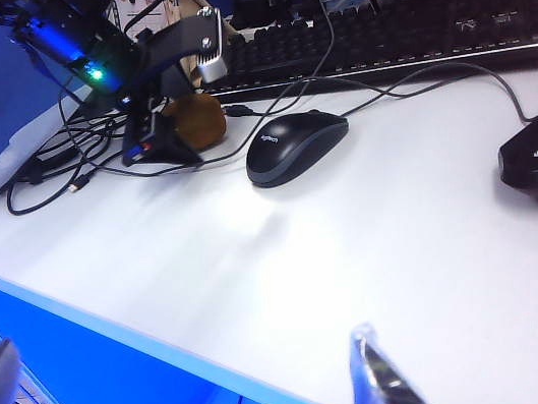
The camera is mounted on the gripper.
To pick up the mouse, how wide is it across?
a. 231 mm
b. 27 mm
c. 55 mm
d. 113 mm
c
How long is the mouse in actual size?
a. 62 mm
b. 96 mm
b
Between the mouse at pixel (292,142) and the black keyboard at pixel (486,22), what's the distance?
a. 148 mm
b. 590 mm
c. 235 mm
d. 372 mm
c
